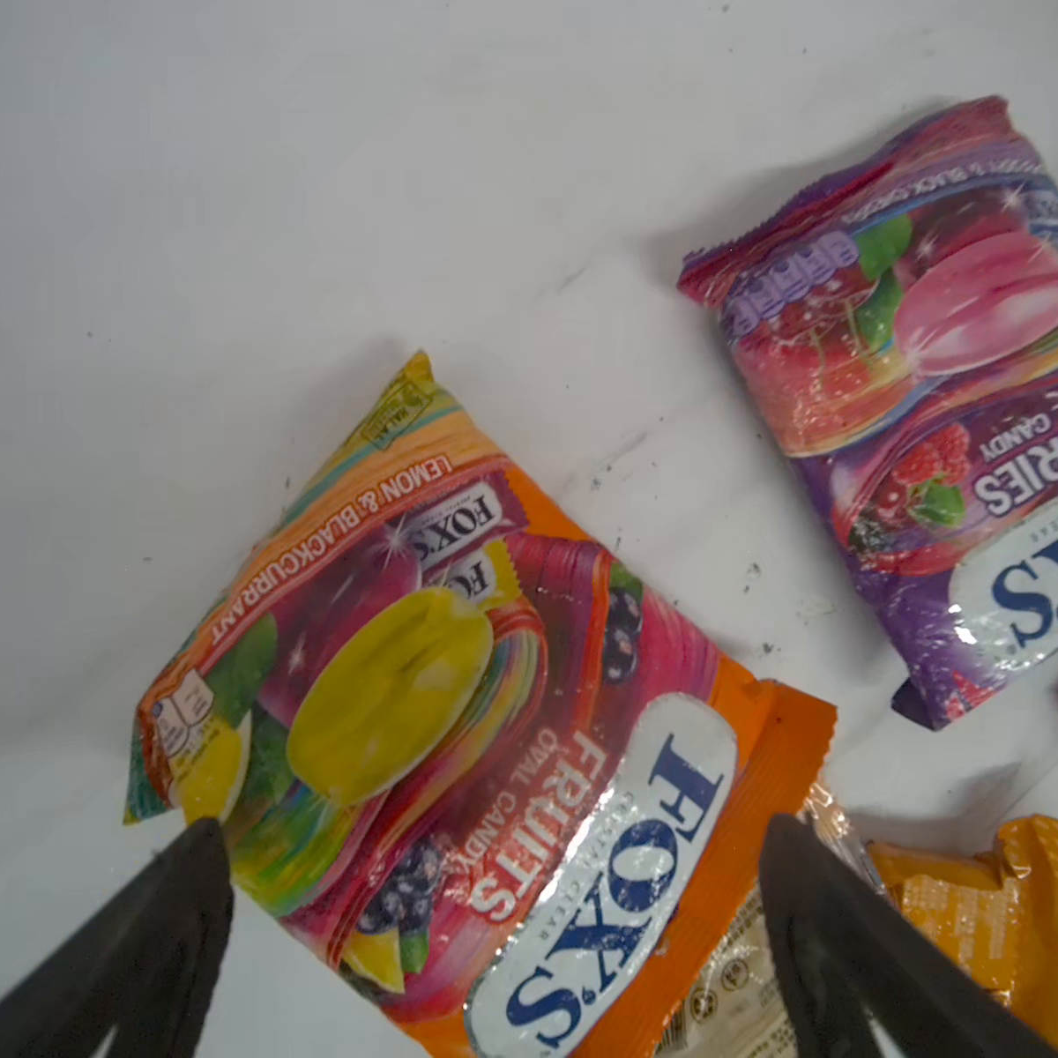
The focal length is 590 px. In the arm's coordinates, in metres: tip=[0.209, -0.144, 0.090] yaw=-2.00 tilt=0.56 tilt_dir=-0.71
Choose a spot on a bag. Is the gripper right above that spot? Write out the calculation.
Bag: pixel (491, 769)
Where the gripper would land: (468, 766)
Error right in the image ≈ 0.006 m
Error up in the image ≈ -0.001 m
Image right, in the arm's axes = (cos(yaw), sin(yaw)) = (cos(-2.00), sin(-2.00)) = (-0.416, -0.909)
Image up, in the arm's axes = (-sin(yaw), cos(yaw)) = (0.909, -0.416)
Move = error right * image right + error up * image up = 0.006 * (-0.416, -0.909) + (-0.001) * (0.909, -0.416) = (-0.003, -0.005) m
New position = tip + move = (0.209, -0.144) + (-0.003, -0.005) = (0.206, -0.149) m
Distance to move = sqrt((-0.003)^2 + (-0.005)^2) = 0.006 m
Lined up (within 0.02 m)? 0.006 < 0.02, so yes
